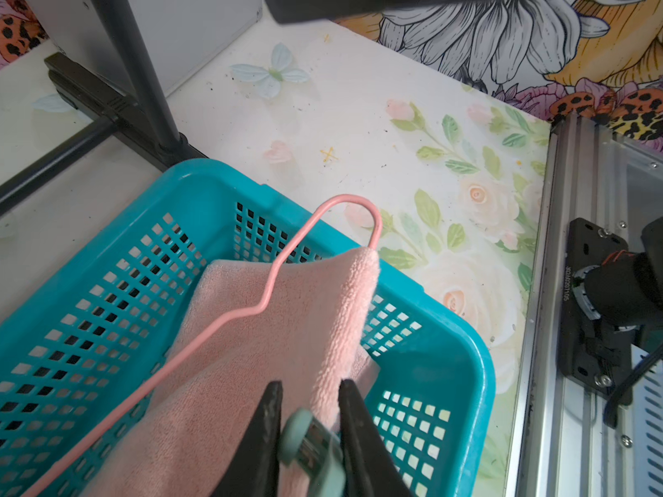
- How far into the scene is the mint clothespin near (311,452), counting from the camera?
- Its depth is about 79 mm.
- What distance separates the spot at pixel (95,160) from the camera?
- 304 mm.
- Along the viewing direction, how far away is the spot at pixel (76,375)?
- Around 187 mm.
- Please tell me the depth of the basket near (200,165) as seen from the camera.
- 206 mm or so.
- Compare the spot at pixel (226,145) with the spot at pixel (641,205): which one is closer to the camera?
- The spot at pixel (226,145), it seems.
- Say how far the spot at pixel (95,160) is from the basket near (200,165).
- Straight line: 203 mm.
